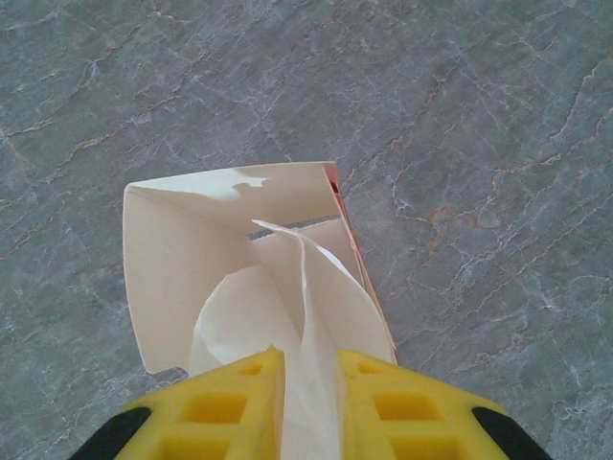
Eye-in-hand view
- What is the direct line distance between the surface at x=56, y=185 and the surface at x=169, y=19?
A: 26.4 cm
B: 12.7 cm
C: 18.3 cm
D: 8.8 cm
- B
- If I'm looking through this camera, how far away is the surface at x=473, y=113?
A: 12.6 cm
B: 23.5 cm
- B
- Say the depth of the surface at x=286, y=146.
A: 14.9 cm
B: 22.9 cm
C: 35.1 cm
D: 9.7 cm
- B
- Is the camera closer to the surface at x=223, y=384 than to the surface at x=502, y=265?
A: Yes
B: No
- A
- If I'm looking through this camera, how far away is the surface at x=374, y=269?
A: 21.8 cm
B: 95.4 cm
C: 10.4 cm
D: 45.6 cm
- A
